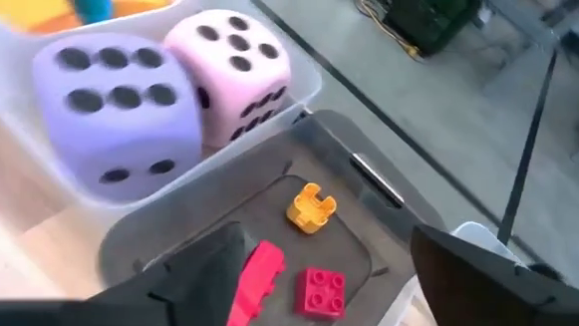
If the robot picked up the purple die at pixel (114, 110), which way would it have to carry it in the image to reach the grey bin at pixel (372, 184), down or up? Down
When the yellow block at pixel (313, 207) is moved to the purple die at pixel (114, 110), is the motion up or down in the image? Up
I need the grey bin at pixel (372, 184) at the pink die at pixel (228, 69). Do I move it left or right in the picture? Left
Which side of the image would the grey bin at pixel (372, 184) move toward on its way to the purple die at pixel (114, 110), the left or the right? Left
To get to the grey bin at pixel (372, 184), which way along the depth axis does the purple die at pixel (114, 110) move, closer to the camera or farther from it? Farther
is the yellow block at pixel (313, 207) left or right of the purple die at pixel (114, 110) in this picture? Right
